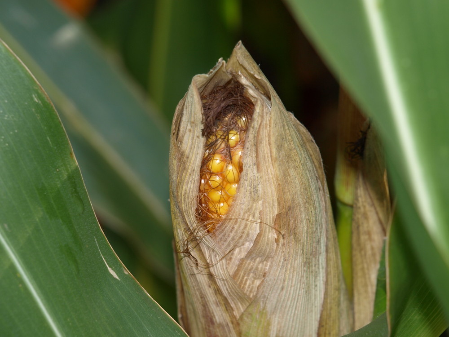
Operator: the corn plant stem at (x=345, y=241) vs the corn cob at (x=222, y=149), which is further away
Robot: The corn plant stem.
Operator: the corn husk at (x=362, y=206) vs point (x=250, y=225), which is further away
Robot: The corn husk at (x=362, y=206).
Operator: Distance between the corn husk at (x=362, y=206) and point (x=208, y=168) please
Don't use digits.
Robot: Nine centimetres.
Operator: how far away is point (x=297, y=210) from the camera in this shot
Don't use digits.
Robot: Twenty-nine centimetres.
